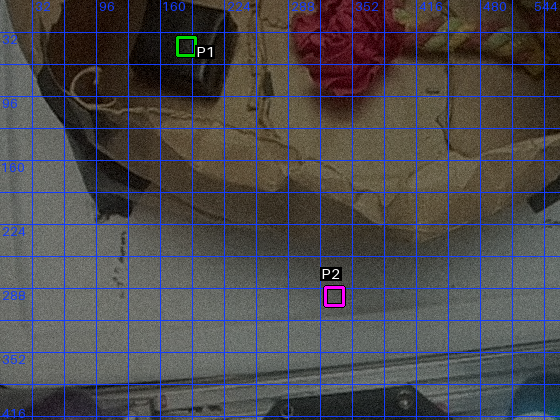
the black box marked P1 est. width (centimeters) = 5.0
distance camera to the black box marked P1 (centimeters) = 26.7
